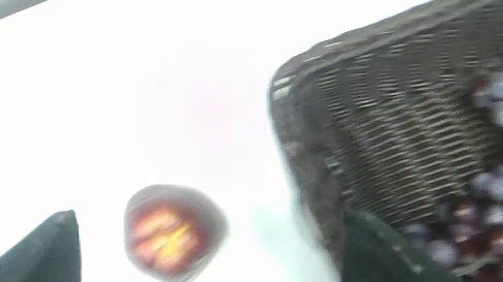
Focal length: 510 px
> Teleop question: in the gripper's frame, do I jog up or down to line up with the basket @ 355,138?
The gripper should go down.
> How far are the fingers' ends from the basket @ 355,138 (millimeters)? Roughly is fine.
It measures 258 mm.
